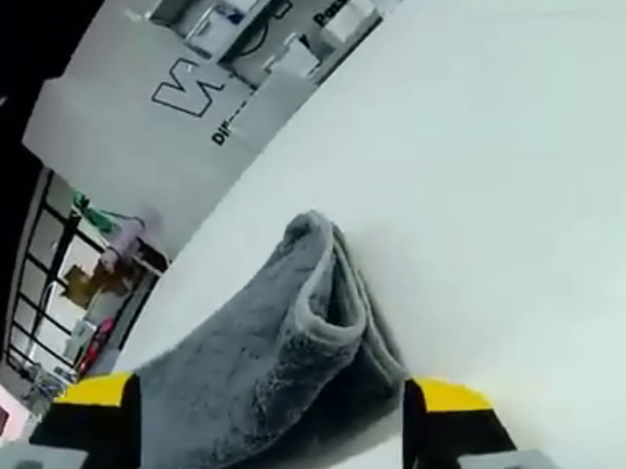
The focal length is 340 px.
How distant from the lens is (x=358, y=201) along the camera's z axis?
29.2 cm

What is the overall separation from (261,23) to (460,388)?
2.887m

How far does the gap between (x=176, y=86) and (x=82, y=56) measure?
1.013 meters

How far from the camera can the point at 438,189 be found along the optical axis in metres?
0.207

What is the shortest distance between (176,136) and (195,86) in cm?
46.9

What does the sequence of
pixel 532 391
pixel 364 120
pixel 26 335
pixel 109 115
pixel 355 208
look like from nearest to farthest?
1. pixel 532 391
2. pixel 355 208
3. pixel 364 120
4. pixel 109 115
5. pixel 26 335

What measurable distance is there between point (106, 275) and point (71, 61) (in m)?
2.053

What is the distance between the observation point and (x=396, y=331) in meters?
0.165

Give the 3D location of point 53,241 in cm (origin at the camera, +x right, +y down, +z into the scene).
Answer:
(-342.7, 14.3, 351.0)

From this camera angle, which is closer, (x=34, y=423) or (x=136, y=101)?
(x=34, y=423)

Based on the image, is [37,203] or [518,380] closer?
[518,380]

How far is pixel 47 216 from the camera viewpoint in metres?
3.342

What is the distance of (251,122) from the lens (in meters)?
1.486

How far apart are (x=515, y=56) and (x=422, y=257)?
18.4cm

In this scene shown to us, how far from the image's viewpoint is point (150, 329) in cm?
75.4

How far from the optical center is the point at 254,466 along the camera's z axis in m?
0.168

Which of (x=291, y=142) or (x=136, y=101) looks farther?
(x=136, y=101)

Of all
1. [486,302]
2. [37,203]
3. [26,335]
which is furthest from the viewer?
[26,335]

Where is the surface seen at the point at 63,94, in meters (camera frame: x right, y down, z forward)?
(-2.276, -1.287, 2.271)

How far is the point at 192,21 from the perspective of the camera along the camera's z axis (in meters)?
2.202

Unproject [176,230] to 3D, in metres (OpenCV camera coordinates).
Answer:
(-1.271, -0.029, 2.964)

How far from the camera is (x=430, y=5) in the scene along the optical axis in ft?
1.677

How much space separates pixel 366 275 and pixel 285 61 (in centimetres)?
218.8
